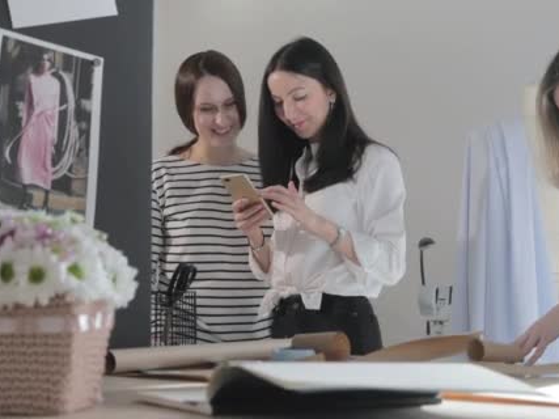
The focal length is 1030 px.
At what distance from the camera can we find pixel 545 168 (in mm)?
1988

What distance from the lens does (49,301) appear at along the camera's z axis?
26.8 inches

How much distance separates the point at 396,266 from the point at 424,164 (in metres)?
1.50

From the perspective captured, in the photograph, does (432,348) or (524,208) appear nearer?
(432,348)

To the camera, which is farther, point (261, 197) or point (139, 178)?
point (261, 197)

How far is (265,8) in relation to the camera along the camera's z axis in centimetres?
366

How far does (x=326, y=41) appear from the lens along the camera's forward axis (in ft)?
11.9

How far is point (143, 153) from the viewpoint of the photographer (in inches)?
49.0

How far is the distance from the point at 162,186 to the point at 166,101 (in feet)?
4.13

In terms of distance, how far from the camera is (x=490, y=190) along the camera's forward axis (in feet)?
10.4

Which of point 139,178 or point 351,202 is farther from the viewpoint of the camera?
point 351,202

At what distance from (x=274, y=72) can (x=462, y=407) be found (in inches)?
62.9

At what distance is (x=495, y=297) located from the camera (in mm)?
3118

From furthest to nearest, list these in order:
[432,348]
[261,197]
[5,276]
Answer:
1. [261,197]
2. [432,348]
3. [5,276]

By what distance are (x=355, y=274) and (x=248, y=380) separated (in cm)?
141

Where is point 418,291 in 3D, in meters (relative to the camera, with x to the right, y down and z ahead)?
(0.46, 0.27, 3.46)

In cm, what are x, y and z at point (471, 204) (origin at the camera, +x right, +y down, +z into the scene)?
(59, -1, 318)

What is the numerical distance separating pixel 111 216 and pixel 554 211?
2.43m

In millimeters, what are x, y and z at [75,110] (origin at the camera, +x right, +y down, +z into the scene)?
(-234, -113, 1181)

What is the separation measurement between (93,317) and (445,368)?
0.24 metres

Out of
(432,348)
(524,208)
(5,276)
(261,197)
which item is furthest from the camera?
(524,208)

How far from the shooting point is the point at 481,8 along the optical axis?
3558mm

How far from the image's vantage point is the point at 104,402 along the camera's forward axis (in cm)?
78
